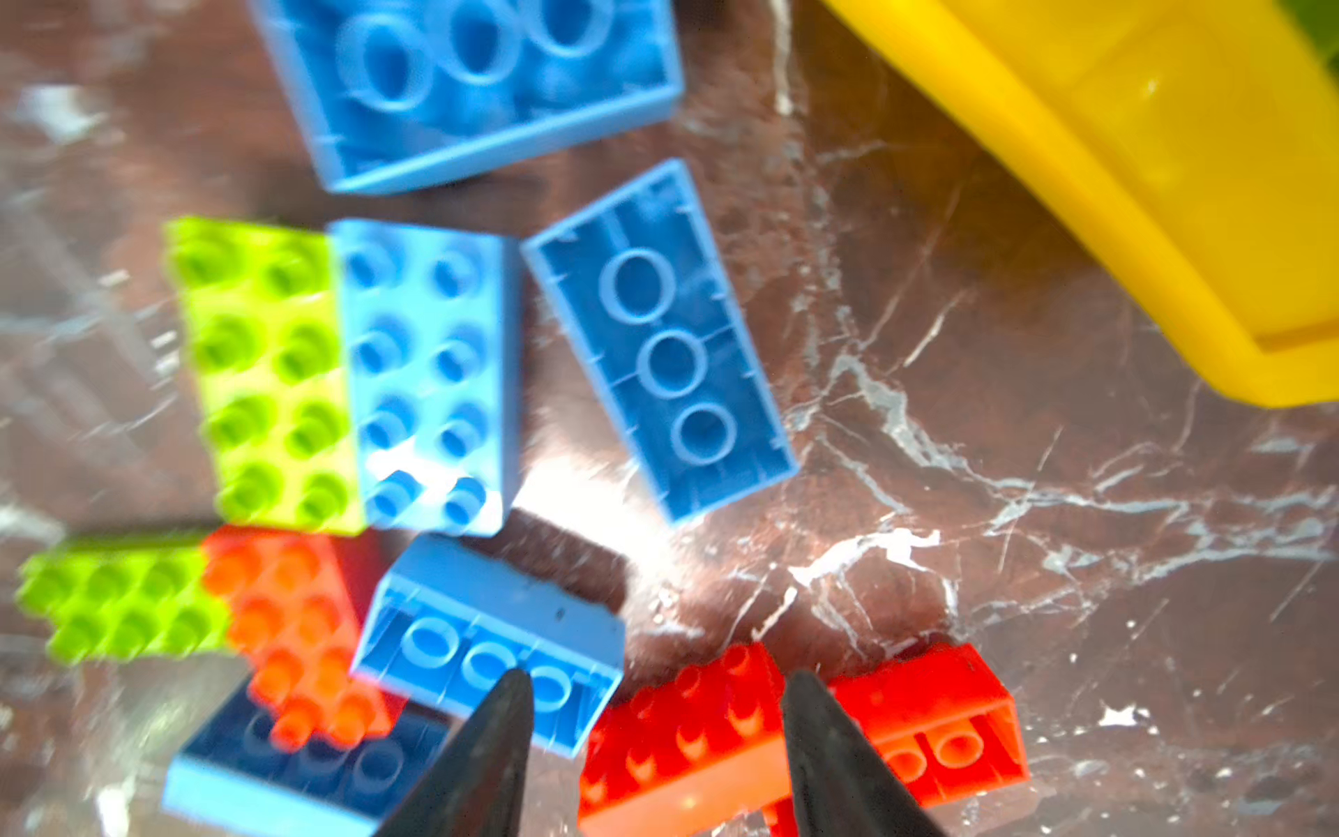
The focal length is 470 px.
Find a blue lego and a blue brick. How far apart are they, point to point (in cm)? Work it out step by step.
Blue lego: pixel (429, 286), depth ≈ 9.2 cm
Blue brick: pixel (625, 266), depth ≈ 9.2 cm
Offset across the image ≈ 3.8 cm
Depth offset = 9.2 - 9.2 = 0.0 cm
Distance = √(offset across the image² + depth offset²) = √(3.8² + 0.0²) = 3.8 cm
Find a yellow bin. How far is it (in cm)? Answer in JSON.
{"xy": [1160, 111], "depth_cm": 6.6}
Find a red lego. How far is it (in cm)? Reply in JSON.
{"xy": [295, 585], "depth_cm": 11.8}
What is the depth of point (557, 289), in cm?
9.1
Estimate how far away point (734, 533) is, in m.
0.136
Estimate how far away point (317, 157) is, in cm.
10.5
